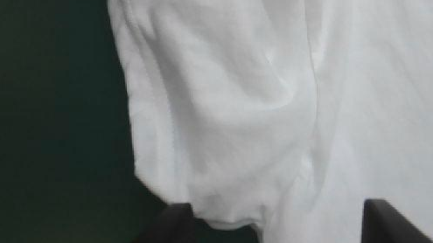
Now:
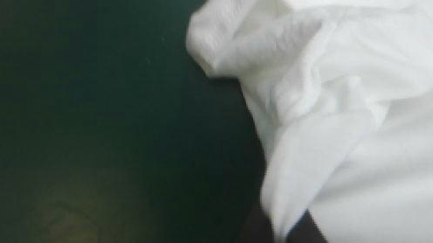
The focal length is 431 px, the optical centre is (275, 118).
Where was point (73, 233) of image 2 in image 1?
out of view
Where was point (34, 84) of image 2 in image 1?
[35, 121]
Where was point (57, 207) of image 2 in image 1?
out of view
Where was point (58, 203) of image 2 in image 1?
out of view
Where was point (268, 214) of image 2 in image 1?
on the gripper
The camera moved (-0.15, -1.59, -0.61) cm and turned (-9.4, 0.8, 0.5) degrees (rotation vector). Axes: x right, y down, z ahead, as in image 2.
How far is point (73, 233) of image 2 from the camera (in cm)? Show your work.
Same point in image 1: out of view, so can't triangulate
Estimated depth: about 22.1 cm
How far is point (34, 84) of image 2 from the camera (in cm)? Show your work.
Same point in image 1: (35, 121)
Lens distortion: small
Corrected for the turn = (35, 121) rotated by (9.4, -0.8, -0.5) degrees = (24, 52)
Parallax in y = 52 - 84 = -32 px
Pixels from centre = 52 - 118 = -66 px
Depth = (focal length * move down - pixels from centre * move ahead) / parallax = (431 * (-1.59) - (-66) * (-0.61)) / (-32) = (-685.29 - 40.26) / (-32) = -725.55 / (-32) = 22.7 cm
